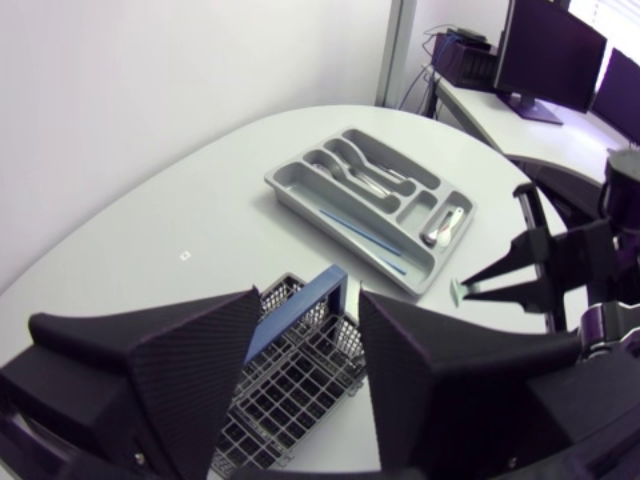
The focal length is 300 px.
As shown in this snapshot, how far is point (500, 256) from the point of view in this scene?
54.0 centimetres

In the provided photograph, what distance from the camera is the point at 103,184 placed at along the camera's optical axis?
0.548 meters

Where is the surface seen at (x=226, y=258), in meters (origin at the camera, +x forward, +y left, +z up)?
(0.511, 0.164, -0.033)

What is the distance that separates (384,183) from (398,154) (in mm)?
83

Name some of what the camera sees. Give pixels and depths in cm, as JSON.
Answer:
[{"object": "cutlery basket", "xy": [299, 380], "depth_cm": 28.6}]

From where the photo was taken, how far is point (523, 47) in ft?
2.527

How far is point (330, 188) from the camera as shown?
0.575m

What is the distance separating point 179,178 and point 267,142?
241mm

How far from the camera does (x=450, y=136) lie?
0.817 m

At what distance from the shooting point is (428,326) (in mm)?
65

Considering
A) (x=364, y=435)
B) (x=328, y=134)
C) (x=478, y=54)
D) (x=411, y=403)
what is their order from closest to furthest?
(x=411, y=403) < (x=364, y=435) < (x=328, y=134) < (x=478, y=54)

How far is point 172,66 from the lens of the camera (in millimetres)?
525

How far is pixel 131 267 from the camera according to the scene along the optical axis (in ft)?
1.576

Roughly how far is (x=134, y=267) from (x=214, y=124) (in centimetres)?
43.1

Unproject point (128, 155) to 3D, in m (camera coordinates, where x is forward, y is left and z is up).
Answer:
(0.567, 0.436, 0.183)

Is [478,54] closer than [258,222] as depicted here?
No

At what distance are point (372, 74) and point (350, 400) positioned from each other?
48.05 inches

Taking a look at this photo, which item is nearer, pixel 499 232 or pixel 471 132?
pixel 499 232
